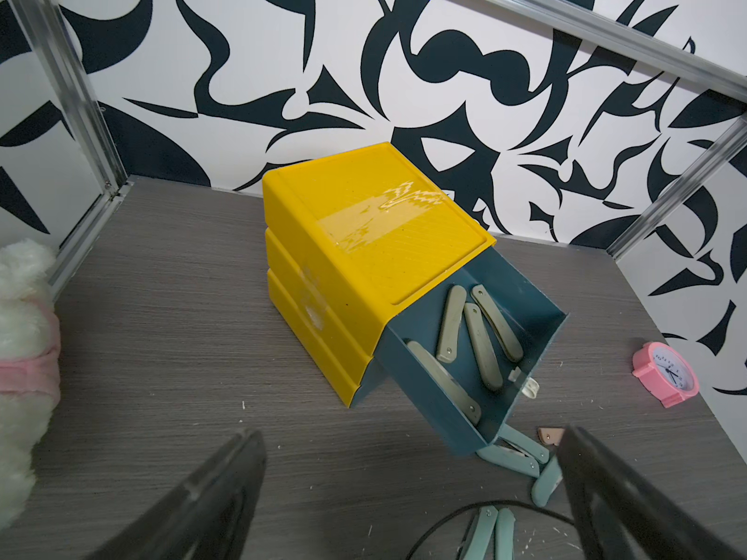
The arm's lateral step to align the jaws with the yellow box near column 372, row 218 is 0.04 m left.
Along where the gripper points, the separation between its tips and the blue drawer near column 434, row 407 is 0.13 m.
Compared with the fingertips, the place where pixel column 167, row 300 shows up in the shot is higher.
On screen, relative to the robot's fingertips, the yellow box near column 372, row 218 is higher.
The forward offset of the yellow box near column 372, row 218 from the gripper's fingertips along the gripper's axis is 0.26 m.
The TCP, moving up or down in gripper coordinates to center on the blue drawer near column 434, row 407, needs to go 0.14 m down.
